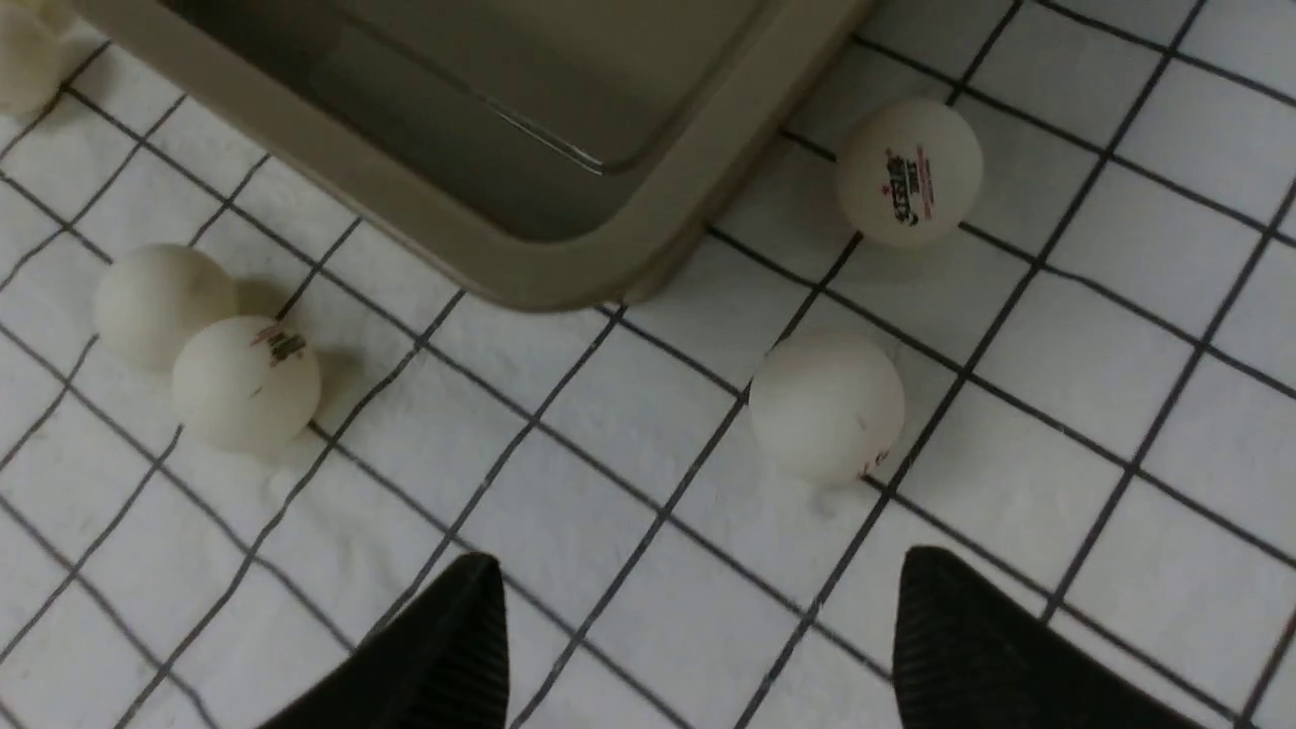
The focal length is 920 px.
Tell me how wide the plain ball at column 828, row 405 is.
43 millimetres
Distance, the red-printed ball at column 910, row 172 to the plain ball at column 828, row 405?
69 millimetres
